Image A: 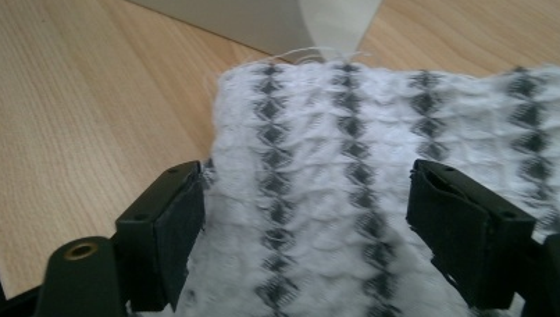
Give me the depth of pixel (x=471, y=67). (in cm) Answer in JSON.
{"result_cm": 16.7}
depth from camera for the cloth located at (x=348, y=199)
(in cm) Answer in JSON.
{"result_cm": 12.7}
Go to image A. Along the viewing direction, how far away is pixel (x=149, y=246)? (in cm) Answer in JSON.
{"result_cm": 6.1}
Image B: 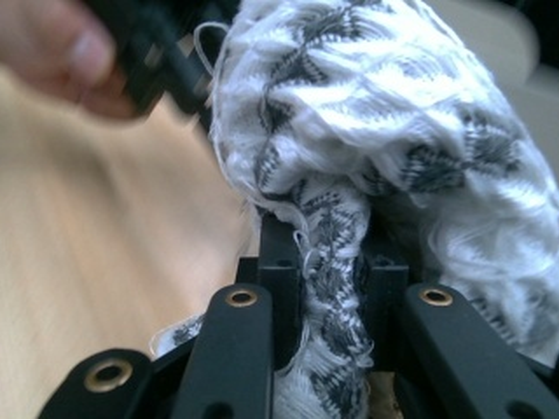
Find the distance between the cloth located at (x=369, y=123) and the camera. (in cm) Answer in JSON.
{"result_cm": 7.6}
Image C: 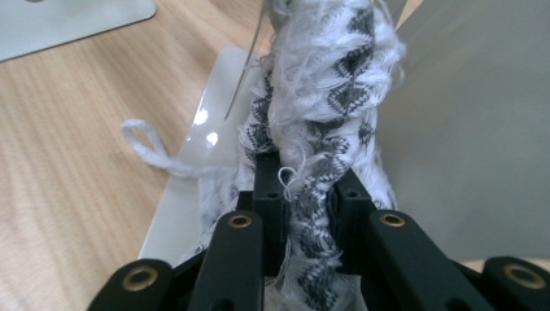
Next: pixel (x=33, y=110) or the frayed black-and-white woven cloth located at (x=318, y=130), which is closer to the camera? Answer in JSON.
{"result": "frayed black-and-white woven cloth located at (x=318, y=130)"}
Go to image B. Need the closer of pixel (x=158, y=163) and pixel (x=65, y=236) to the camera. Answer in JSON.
{"result": "pixel (x=65, y=236)"}
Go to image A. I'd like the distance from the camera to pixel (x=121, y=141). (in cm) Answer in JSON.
{"result_cm": 13.6}
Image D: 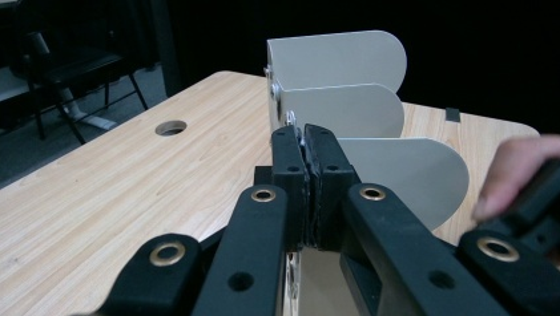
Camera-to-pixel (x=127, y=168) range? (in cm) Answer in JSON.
{"result_cm": 38.4}
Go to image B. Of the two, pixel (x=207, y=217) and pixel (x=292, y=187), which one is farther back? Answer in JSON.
{"result": "pixel (x=207, y=217)"}
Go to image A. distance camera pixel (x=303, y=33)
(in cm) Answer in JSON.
{"result_cm": 17.3}
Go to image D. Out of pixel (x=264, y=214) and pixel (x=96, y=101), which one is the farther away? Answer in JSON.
{"result": "pixel (x=96, y=101)"}
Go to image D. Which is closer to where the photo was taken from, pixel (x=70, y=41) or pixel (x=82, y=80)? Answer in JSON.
{"result": "pixel (x=82, y=80)"}
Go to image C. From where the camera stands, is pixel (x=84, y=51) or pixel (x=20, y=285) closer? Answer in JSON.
{"result": "pixel (x=20, y=285)"}
